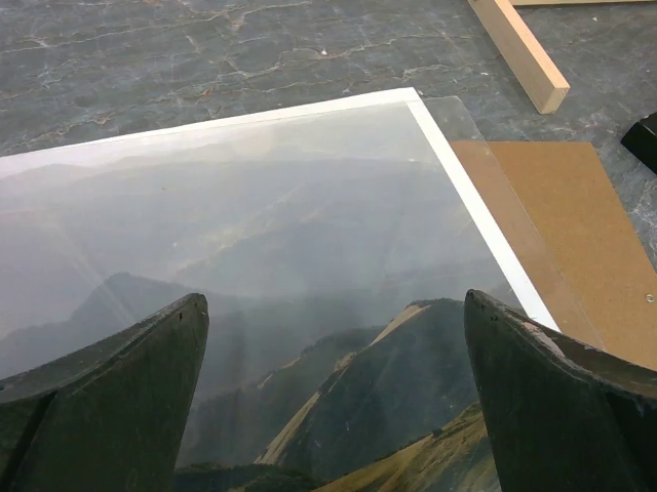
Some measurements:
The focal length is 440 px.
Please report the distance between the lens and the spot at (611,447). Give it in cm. 6.8 centimeters
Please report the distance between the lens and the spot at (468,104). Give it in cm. 31.4 centimeters
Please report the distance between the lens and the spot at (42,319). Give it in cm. 20.8 centimeters
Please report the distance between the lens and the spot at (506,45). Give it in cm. 34.1 centimeters
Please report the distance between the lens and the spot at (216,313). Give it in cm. 21.5 centimeters
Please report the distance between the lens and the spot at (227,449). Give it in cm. 18.3 centimeters
